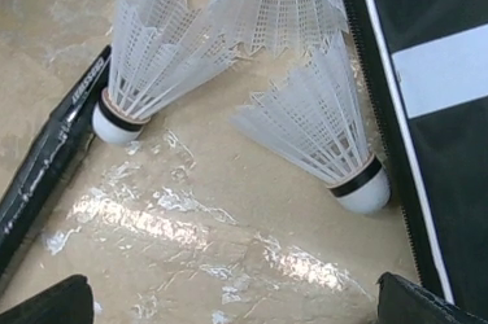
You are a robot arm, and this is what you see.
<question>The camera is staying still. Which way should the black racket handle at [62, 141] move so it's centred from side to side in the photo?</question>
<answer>Right</answer>
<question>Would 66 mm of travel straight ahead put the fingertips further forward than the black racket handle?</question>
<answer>No</answer>
